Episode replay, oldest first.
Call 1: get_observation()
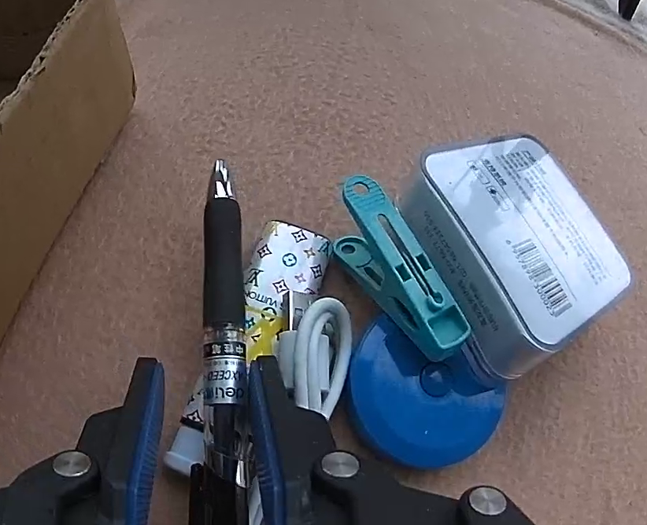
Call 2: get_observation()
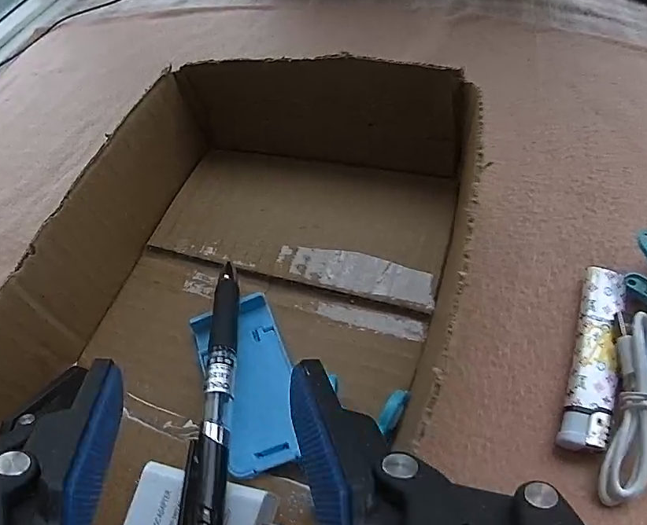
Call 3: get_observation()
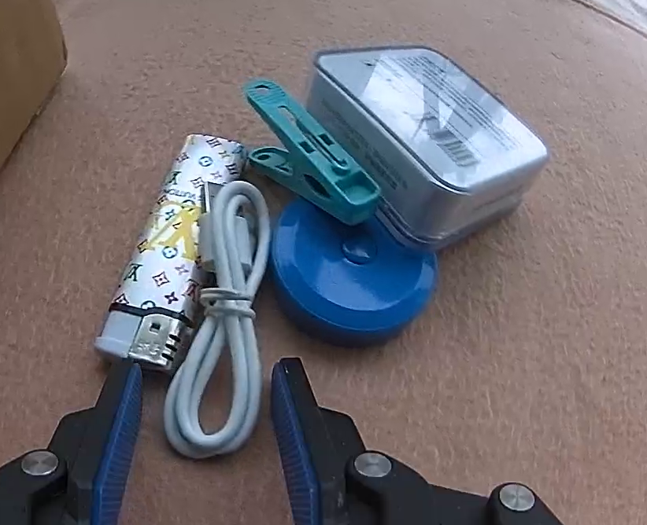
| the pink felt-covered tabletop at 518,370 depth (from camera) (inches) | 5.6 |
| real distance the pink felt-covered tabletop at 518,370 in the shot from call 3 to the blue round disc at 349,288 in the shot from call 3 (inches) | 2.5 |
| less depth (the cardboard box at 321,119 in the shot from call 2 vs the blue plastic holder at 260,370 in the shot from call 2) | blue plastic holder |
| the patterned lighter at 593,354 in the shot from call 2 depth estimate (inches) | 7.0 |
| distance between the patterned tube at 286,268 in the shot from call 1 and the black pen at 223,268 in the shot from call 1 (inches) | 0.9 |
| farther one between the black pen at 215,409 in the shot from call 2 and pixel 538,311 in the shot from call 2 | pixel 538,311 in the shot from call 2 |
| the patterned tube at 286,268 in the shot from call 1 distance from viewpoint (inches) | 5.7 |
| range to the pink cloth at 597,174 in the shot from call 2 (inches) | 9.5 |
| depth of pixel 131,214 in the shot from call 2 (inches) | 9.4 |
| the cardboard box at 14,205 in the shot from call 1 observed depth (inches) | 4.3 |
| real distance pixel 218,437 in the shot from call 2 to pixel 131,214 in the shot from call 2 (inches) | 5.4 |
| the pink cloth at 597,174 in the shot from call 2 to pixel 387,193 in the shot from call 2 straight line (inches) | 4.9 |
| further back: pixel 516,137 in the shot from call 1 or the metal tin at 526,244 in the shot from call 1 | pixel 516,137 in the shot from call 1 |
